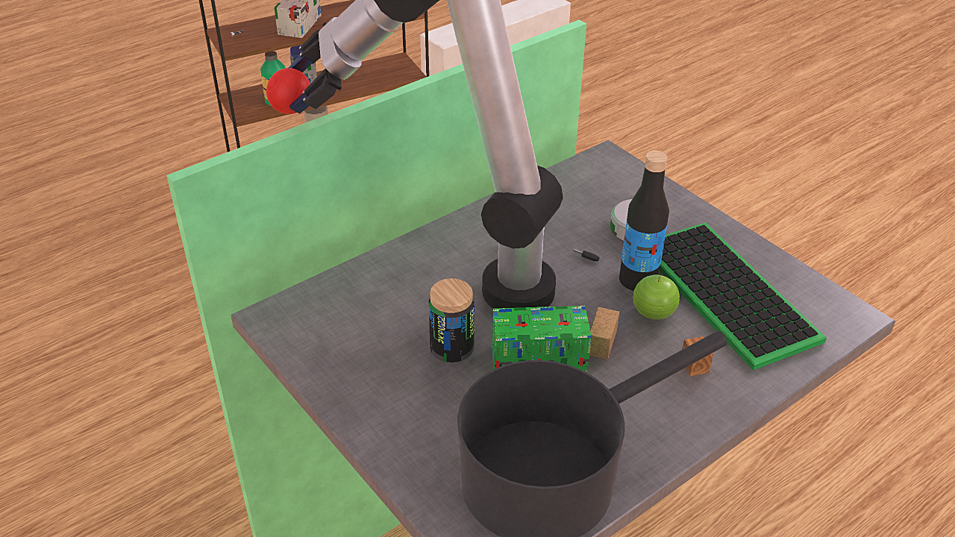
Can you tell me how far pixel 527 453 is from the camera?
4.218 feet

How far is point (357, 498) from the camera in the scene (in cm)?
213.2

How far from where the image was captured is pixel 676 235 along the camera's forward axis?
5.290 ft

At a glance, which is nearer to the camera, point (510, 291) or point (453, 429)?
point (453, 429)

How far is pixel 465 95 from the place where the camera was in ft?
5.556

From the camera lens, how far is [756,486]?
238.6cm

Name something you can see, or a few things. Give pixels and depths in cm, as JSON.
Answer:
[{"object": "jar", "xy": [451, 320], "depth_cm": 135.3}]

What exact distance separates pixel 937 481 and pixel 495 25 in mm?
1789

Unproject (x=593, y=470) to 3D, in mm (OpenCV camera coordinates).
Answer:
(148, 258, 1267)

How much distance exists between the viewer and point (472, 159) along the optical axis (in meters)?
1.790

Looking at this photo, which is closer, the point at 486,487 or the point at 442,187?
the point at 486,487

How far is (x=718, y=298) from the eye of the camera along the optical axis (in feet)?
4.910

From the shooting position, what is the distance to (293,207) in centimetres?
158.1

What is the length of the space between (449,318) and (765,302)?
1.612 ft

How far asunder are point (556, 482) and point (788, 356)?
41.3 centimetres

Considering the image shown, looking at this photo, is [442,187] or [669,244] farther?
[442,187]

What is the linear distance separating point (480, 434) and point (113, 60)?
10.475 ft

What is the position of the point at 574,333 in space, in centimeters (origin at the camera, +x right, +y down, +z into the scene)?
(13.2, 8.8, 135.6)
